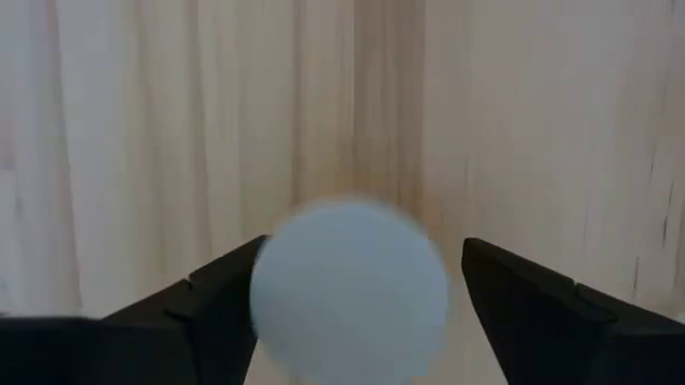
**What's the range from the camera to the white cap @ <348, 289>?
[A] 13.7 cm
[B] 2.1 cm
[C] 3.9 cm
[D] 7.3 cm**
[D]

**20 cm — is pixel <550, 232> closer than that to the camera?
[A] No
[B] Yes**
[B]

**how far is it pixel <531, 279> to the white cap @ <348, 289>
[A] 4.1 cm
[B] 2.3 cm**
[A]

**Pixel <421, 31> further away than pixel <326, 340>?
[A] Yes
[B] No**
[A]

